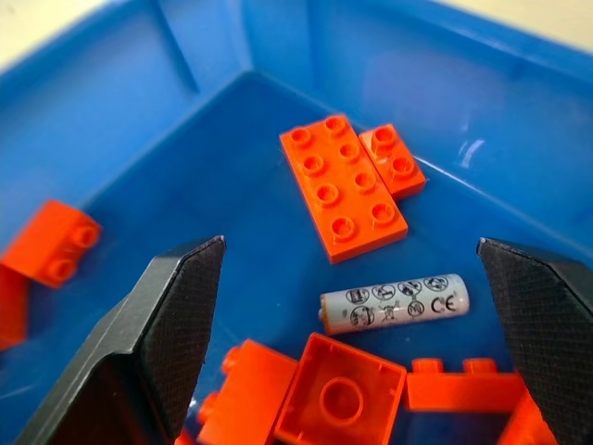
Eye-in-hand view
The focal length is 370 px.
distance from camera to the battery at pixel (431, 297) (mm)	127
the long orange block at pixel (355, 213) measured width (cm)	3.1
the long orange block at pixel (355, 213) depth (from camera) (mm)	145
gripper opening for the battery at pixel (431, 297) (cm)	1.5
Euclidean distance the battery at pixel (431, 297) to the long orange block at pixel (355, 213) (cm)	4.2
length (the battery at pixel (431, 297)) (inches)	2.0
